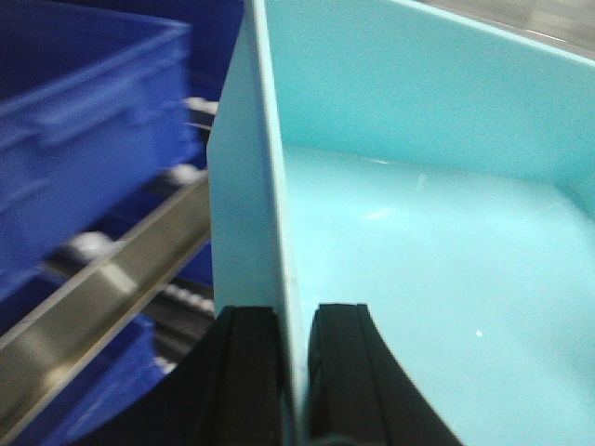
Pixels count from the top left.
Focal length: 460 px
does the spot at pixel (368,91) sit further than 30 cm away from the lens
no
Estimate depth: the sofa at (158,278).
This photo doesn't show any sofa.
